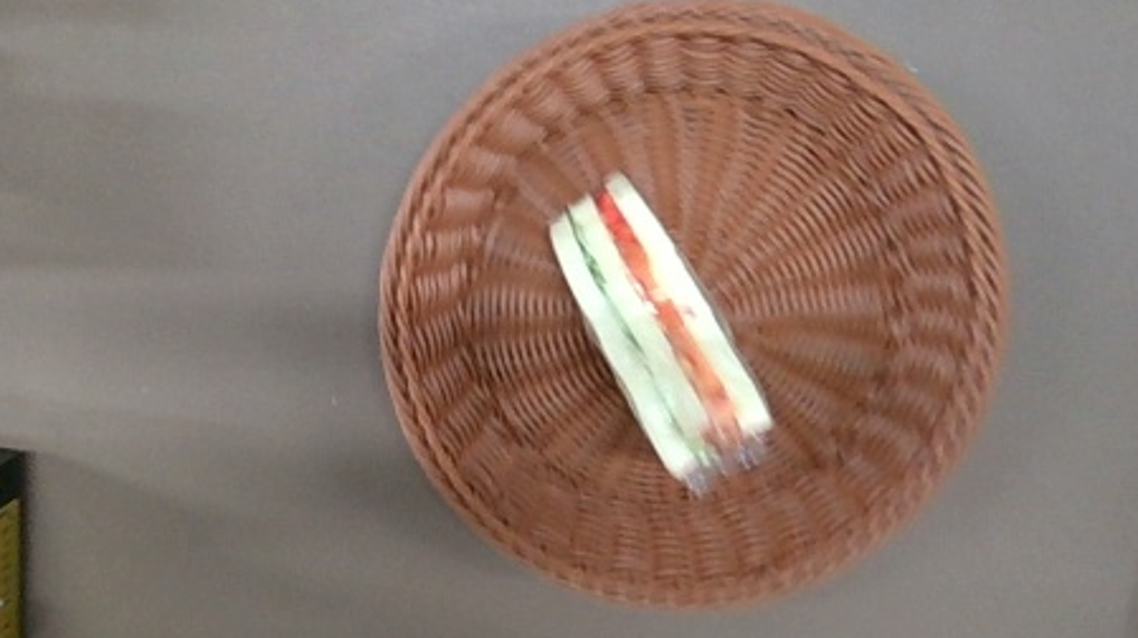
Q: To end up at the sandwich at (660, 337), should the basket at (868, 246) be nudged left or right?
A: left
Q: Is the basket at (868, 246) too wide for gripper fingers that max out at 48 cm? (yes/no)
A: No.
